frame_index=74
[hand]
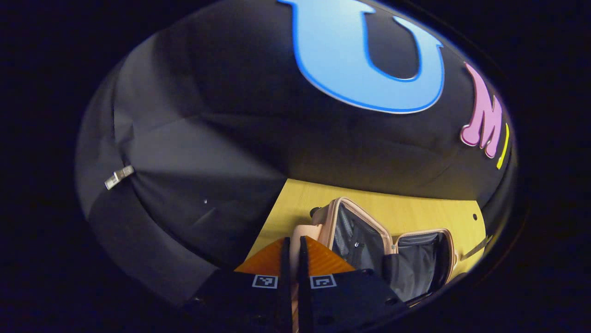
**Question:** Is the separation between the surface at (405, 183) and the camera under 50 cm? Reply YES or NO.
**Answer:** YES

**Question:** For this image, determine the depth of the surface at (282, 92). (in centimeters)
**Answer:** 21.6 cm

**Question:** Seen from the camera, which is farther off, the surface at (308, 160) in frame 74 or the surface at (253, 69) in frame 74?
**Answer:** The surface at (308, 160) in frame 74

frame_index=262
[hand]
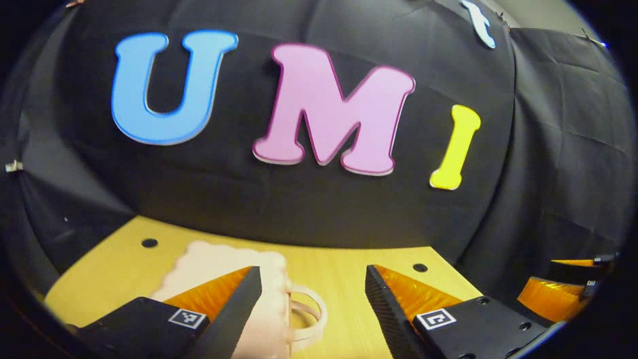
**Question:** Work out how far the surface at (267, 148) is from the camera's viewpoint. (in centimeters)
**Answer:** 47.0 cm

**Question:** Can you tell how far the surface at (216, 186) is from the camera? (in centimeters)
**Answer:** 50.2 cm

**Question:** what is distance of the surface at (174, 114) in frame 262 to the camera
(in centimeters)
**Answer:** 39.6 cm

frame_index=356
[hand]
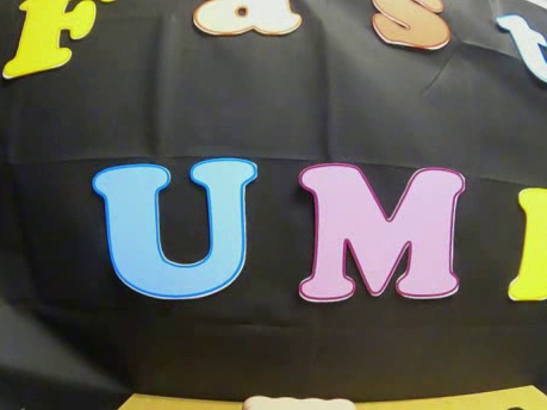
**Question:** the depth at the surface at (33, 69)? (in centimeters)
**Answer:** 70.8 cm

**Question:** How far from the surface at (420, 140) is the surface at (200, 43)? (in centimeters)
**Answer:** 52.3 cm

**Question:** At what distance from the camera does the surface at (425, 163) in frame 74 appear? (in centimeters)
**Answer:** 27.2 cm

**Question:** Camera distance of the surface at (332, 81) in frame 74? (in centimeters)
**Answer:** 17.8 cm

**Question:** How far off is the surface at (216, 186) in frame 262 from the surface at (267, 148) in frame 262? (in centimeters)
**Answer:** 17.3 cm

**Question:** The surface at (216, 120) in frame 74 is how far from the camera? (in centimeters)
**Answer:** 27.2 cm

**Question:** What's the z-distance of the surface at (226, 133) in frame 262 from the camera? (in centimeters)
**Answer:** 45.1 cm

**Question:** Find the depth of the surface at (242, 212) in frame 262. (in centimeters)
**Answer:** 53.8 cm

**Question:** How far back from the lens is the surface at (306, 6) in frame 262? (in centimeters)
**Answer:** 36.0 cm

